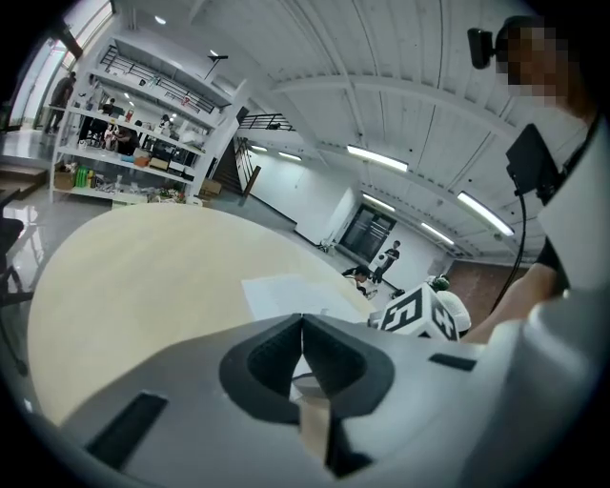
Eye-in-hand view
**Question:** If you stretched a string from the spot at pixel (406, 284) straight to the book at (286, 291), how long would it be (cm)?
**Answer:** about 596.8 centimetres

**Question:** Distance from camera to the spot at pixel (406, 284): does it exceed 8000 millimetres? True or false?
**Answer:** false

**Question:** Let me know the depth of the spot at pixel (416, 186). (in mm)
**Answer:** about 2824 millimetres

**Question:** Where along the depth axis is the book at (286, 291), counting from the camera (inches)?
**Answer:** about 15.3 inches

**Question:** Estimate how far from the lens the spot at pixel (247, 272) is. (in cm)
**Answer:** about 37.4 centimetres

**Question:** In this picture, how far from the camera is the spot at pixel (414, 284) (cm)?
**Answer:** about 451.5 centimetres

